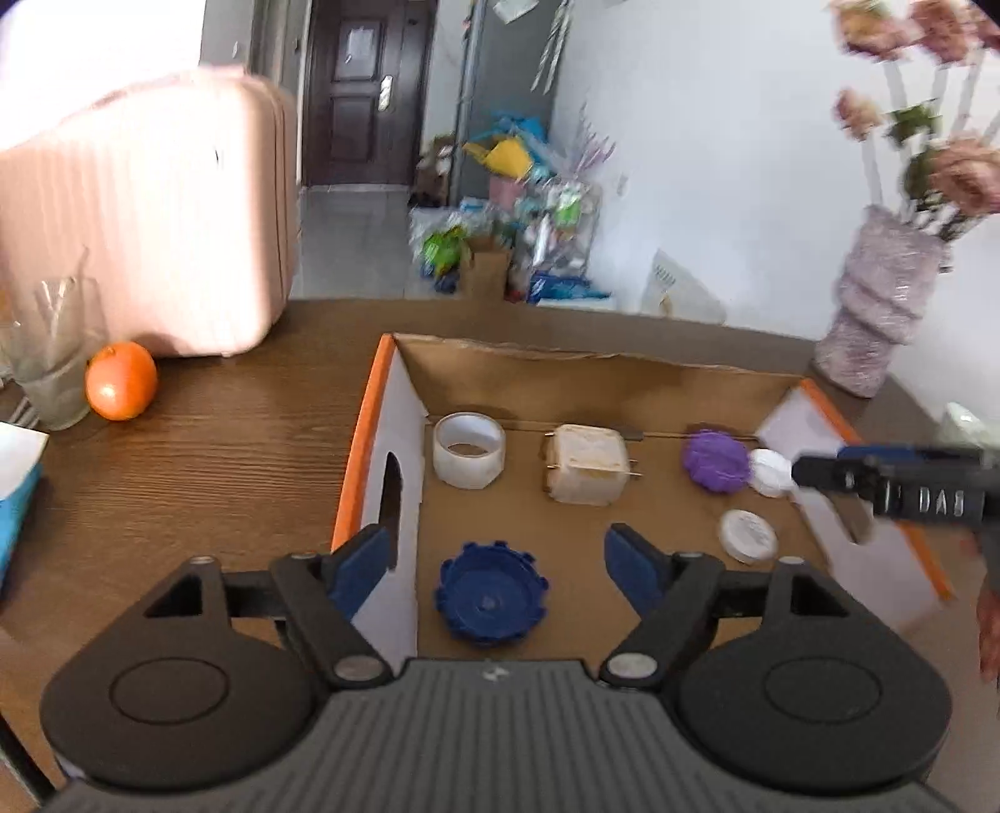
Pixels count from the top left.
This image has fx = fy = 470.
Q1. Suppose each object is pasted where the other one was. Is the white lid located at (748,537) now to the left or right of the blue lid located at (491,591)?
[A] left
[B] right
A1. A

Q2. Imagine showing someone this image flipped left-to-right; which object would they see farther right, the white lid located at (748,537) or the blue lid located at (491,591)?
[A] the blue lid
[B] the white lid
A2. A

